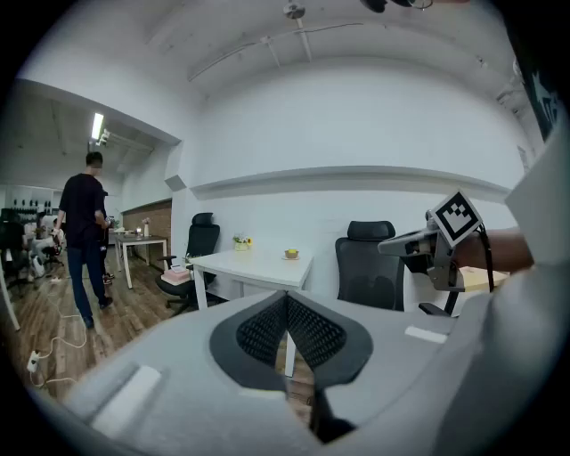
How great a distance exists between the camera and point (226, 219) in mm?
1476

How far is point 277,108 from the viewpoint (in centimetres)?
112.8

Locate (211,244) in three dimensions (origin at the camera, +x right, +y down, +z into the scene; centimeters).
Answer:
(-81.7, 19.5, 138.0)

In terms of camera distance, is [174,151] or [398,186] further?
[174,151]

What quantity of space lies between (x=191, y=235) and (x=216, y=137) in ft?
4.12

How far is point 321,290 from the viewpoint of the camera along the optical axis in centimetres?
113.7

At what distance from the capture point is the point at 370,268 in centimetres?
80.6

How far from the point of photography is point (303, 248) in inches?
47.07

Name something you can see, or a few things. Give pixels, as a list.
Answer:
- person (85,233)

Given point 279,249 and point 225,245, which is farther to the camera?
point 225,245

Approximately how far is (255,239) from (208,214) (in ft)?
2.18

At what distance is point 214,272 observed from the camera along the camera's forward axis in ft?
2.61

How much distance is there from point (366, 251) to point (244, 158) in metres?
1.35

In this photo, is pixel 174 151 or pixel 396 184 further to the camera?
pixel 174 151

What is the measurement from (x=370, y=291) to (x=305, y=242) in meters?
0.66

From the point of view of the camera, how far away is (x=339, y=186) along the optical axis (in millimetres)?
1096

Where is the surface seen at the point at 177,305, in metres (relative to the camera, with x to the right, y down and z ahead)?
(-1.342, 0.990, 1.270)

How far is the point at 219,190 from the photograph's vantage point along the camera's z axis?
59.68 inches
